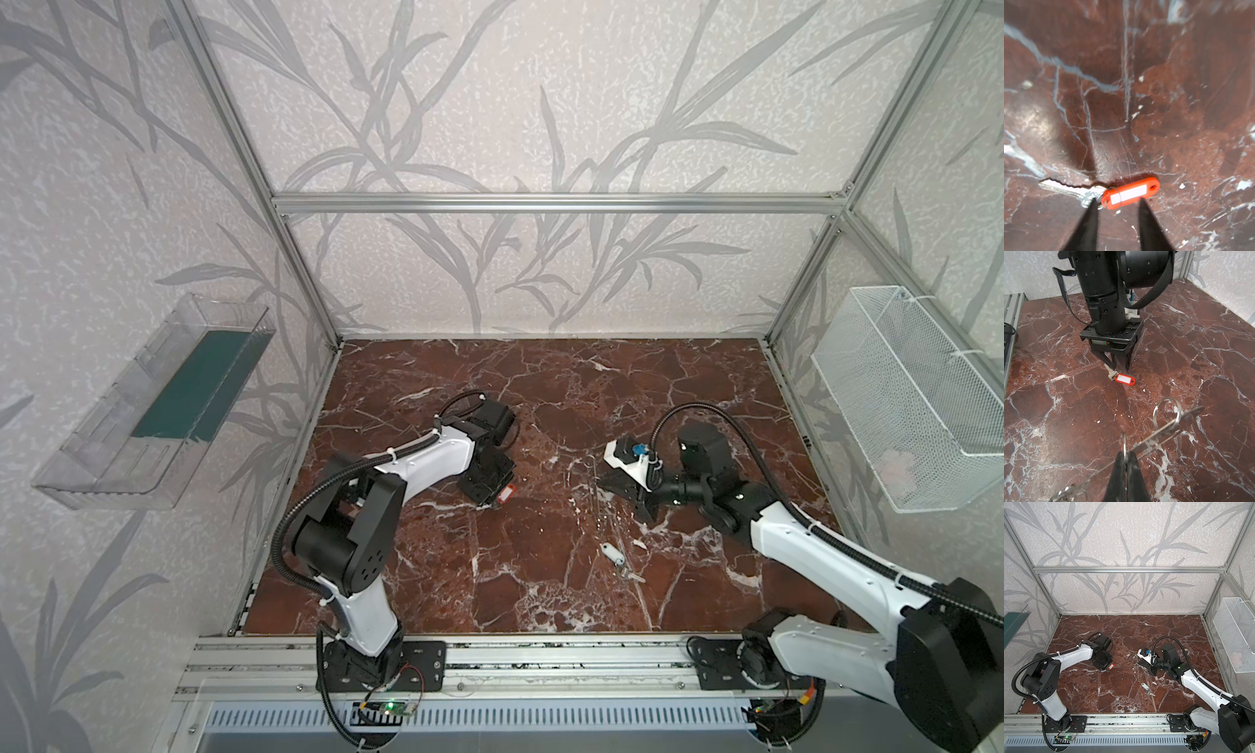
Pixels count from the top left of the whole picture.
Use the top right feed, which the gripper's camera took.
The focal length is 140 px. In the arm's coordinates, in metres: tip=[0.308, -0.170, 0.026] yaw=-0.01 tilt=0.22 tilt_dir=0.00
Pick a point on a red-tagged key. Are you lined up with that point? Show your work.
Red-tagged key: pixel (1131, 193)
Where the gripper would land: (1111, 185)
Error right in the picture ≈ 0.016 m
Error up in the picture ≈ -0.010 m
Picture right, in the arm's axes = (cos(yaw), sin(yaw)) = (cos(-0.01), sin(-0.01)) = (1.000, -0.010)
Picture up, in the arm's axes = (-sin(yaw), cos(yaw)) = (0.010, 1.000)
Move = error right × picture right + error up × picture up = 0.016 × (1.000, -0.010) + (-0.010) × (0.010, 1.000) = (0.016, -0.010) m
New position = tip + move = (0.308, -0.170) + (0.016, -0.010) = (0.324, -0.180) m
Distance to move = √(0.016² + (-0.010)²) = 0.019 m
Lined up (within 0.02 m)? 0.019 < 0.02, so yes
